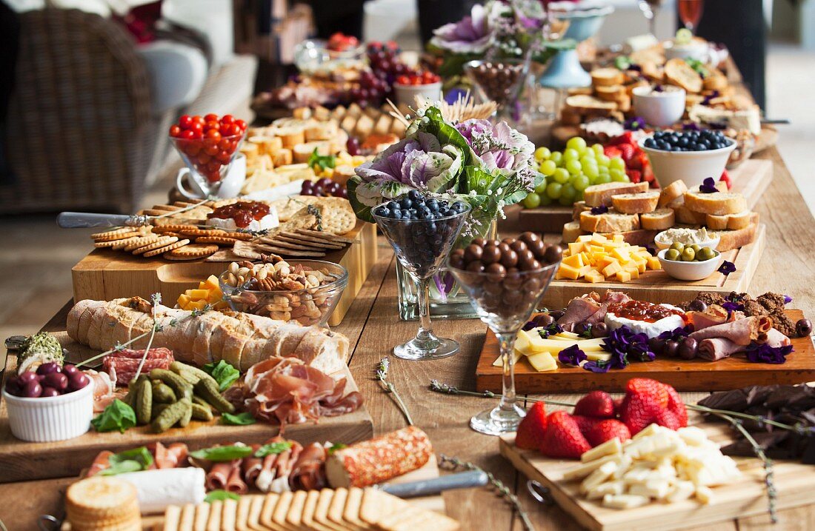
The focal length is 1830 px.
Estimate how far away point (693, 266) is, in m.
2.163
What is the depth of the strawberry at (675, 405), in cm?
181.3
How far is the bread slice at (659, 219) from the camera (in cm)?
235.3
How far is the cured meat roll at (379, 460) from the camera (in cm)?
174.8
